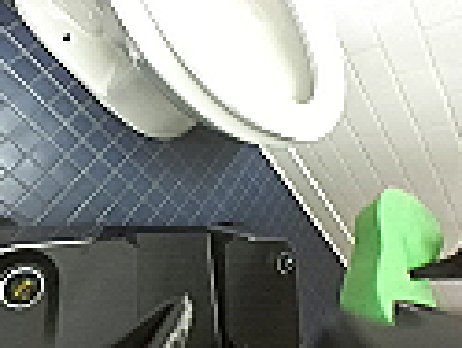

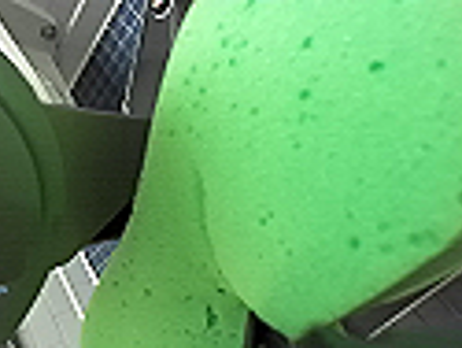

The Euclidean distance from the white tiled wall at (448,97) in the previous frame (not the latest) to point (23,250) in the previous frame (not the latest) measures 75.0 centimeters.
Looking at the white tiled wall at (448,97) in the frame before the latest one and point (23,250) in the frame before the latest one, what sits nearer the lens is point (23,250) in the frame before the latest one.
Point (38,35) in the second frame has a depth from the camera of 95.4 centimeters.
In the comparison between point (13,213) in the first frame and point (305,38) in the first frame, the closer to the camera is point (305,38) in the first frame.
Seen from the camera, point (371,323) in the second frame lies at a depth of 40.4 centimeters.
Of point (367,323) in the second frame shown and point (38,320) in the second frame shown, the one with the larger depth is point (38,320) in the second frame shown.
